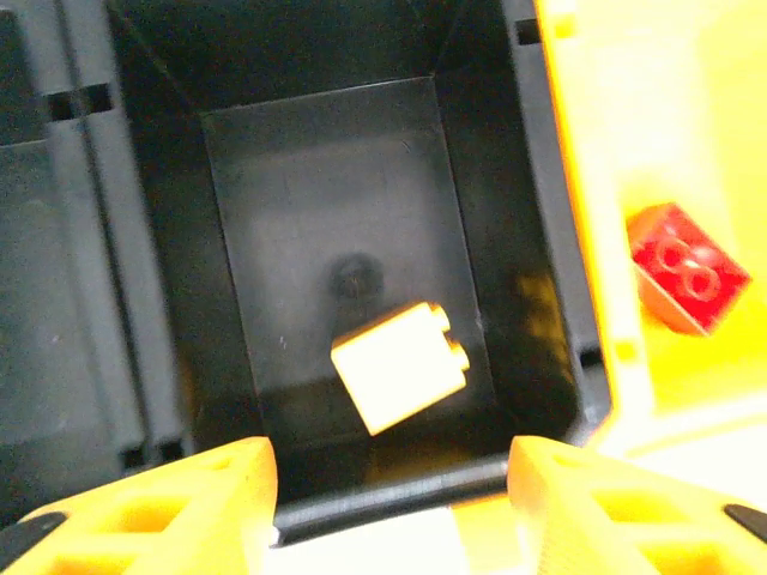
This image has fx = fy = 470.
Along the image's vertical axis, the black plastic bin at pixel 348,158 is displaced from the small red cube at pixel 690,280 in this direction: up.
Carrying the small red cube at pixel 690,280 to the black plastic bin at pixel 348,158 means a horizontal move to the left in the frame.
